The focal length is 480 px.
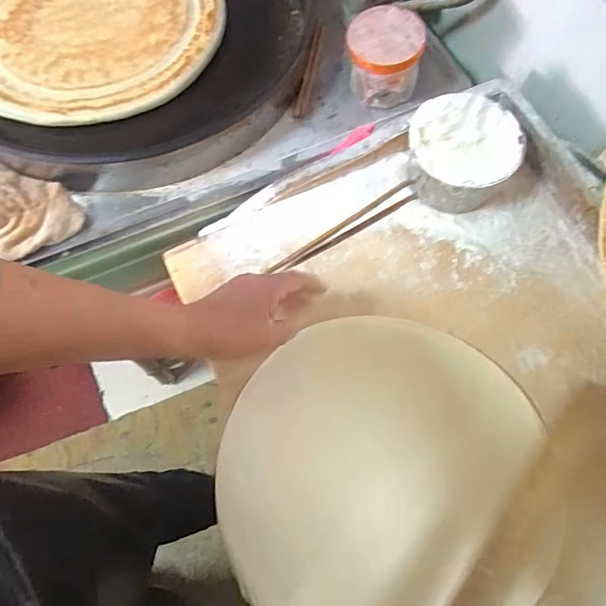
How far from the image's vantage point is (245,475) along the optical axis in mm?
469

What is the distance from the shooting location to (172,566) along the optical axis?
1.174 m

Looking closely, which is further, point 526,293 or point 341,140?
point 341,140

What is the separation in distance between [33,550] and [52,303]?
1.049 feet

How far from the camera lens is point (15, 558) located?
1.525 ft

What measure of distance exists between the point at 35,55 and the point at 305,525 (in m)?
0.696

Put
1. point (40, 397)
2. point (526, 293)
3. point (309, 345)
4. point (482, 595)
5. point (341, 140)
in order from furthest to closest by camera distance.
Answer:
point (40, 397)
point (341, 140)
point (526, 293)
point (309, 345)
point (482, 595)

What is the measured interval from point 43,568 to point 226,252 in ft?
1.294

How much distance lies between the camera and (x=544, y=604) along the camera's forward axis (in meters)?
0.470

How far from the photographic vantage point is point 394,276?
0.583 m

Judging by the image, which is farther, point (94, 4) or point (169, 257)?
point (94, 4)

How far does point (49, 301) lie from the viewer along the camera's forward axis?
1.132 ft

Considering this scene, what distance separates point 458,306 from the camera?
0.572m

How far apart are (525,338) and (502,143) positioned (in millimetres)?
230

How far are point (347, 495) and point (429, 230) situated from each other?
0.331 meters

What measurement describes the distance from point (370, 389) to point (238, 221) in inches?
10.62

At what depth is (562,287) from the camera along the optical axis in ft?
1.874

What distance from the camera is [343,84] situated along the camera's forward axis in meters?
0.681

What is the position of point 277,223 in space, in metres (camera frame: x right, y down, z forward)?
(-0.033, -0.101, 0.604)

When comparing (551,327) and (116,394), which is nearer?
(551,327)

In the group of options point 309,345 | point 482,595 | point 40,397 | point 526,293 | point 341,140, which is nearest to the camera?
point 482,595

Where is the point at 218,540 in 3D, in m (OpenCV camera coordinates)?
(-0.210, 0.594, 1.197)

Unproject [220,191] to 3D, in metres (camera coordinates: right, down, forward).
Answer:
(-0.108, -0.146, 0.625)
